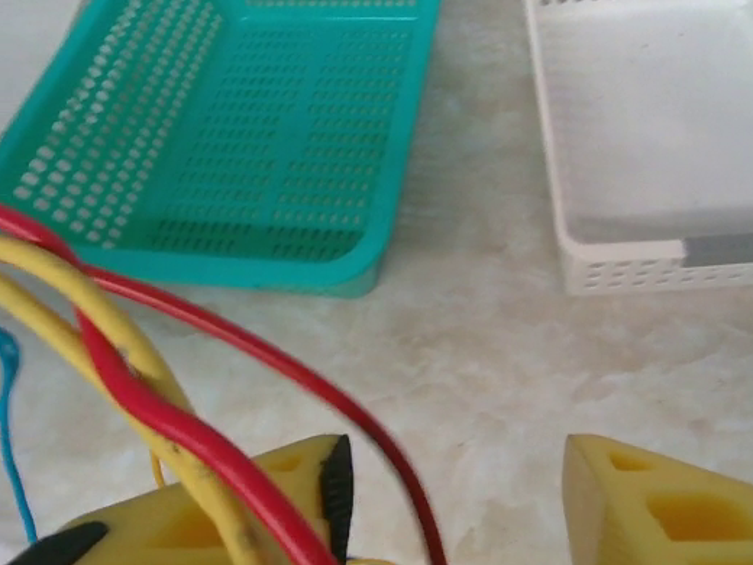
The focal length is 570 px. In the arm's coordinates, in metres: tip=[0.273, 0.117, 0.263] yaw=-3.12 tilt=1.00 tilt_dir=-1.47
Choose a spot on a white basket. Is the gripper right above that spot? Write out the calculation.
White basket: at (732, 132)
Going straight down, the gripper lands at: (508, 549)
Offset right in the picture: about 0.182 m
Offset up in the picture: about 0.276 m
Picture right, in the arm's axes = (cos(yaw), sin(yaw)) = (cos(-3.12), sin(-3.12)) = (-1.000, -0.022)
Picture up, in the arm's axes = (-sin(yaw), cos(yaw)) = (0.022, -1.000)
Move = offset right * picture right + offset up * picture up = 0.182 * (-1.000, -0.022) + 0.276 * (0.022, -1.000) = (-0.176, -0.280) m
Goal = tip + move = (0.273, 0.117) + (-0.176, -0.280) = (0.097, -0.163) m
Length of the move = sqrt((-0.176)^2 + (-0.280)^2) = 0.331 m
Lined up (within 0.02 m)? 0.331 >= 0.02, so no
